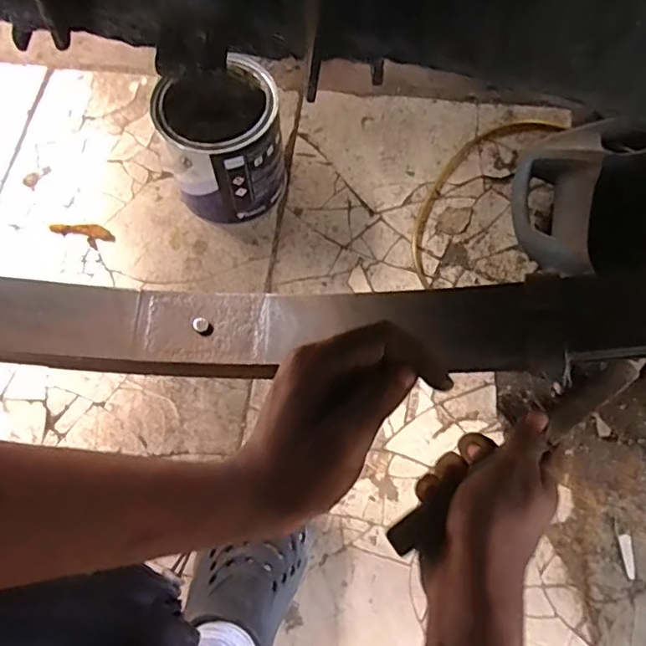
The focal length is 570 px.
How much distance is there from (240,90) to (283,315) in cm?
41.4

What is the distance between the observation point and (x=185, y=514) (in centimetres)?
27.7

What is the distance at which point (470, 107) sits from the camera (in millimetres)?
825

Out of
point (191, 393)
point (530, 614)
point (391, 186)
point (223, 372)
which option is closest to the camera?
point (223, 372)

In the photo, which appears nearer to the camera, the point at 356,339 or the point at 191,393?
the point at 356,339

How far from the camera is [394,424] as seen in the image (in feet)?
2.237

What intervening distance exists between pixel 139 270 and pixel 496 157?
1.688 ft

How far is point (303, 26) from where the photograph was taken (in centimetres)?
16.9

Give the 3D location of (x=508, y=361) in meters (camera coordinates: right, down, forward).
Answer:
(0.141, 0.029, 0.433)

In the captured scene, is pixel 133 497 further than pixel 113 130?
No

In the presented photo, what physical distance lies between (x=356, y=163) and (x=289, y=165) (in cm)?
9.5

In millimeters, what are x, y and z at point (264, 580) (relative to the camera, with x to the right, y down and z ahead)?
(-56, 247, 547)

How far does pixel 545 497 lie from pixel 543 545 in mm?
341

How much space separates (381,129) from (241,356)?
50.0cm

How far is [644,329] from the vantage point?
0.410 metres

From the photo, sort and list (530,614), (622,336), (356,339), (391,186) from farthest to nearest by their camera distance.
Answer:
(391,186)
(530,614)
(622,336)
(356,339)

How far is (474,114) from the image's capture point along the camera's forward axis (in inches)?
32.29

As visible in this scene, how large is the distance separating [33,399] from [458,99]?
2.311 feet

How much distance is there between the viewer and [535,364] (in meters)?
0.428

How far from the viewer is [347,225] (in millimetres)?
775

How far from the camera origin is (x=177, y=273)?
0.747 m

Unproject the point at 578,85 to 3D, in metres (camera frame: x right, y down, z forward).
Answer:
(0.085, -0.079, 0.189)

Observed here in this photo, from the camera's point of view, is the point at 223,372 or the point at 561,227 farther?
the point at 561,227
